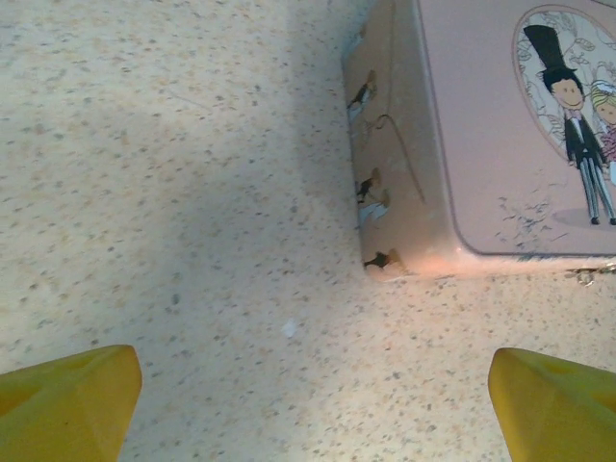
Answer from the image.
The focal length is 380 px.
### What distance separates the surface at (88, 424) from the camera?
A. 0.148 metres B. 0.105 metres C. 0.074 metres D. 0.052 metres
C. 0.074 metres

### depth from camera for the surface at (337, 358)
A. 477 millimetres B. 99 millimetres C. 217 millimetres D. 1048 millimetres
C. 217 millimetres

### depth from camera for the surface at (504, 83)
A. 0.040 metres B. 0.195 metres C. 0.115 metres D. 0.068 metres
B. 0.195 metres

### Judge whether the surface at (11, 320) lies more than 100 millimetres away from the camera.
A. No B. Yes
B. Yes

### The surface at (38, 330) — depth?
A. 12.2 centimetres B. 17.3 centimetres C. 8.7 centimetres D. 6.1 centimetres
B. 17.3 centimetres

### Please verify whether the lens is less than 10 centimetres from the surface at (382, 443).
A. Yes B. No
B. No

